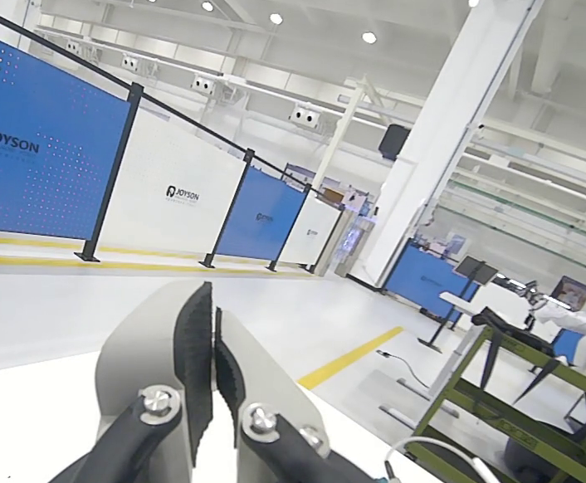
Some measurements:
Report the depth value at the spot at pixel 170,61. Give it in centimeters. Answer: 838.3
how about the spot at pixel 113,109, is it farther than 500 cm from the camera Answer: No
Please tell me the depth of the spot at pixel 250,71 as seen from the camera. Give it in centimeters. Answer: 857.4
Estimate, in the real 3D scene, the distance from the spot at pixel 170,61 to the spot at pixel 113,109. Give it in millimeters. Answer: 6640
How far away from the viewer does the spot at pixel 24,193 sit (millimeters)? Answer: 2228
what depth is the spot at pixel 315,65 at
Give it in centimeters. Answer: 847.3
